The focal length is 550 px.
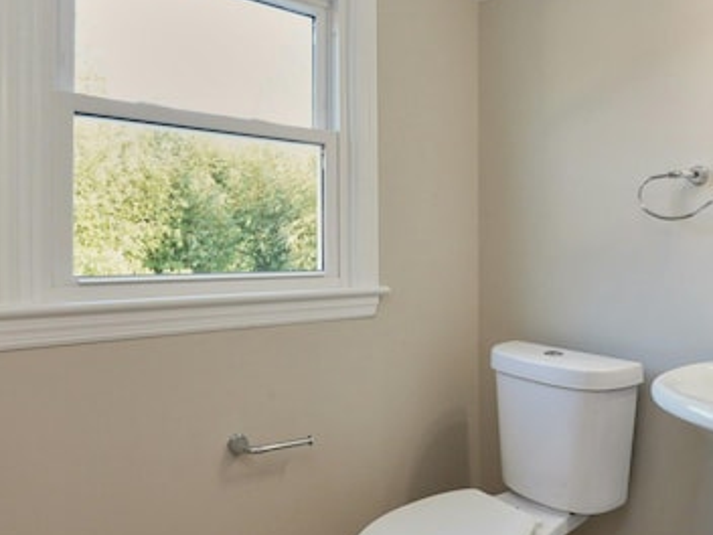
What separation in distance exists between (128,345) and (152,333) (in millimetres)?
56

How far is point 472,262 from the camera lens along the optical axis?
1953mm

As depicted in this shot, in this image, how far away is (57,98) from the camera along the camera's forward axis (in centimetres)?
130

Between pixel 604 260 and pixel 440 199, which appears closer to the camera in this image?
pixel 604 260

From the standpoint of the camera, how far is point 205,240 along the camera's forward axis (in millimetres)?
1514

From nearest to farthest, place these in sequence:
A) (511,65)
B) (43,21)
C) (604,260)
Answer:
(43,21), (604,260), (511,65)

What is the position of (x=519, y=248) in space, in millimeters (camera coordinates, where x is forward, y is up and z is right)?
(1794, 67, 562)

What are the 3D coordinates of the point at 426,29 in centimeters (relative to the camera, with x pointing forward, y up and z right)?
(180, 80, 25)

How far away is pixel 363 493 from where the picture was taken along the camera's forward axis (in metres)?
1.70

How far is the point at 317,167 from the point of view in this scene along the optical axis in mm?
1677

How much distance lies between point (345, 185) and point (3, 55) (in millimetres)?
836

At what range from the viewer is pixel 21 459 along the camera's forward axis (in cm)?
127

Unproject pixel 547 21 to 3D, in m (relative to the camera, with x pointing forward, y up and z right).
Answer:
(1.66, 0.79, 0.62)

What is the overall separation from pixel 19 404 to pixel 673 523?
62.4 inches

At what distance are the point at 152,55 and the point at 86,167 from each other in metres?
0.33

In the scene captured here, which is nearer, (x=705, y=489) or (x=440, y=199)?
(x=705, y=489)

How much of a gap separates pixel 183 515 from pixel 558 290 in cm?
120

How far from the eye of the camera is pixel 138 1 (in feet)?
4.73

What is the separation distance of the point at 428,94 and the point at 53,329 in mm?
1253

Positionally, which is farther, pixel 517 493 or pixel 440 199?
pixel 440 199

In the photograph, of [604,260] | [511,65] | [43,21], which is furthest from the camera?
[511,65]

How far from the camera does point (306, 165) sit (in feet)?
5.45

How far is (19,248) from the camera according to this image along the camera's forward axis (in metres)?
1.25
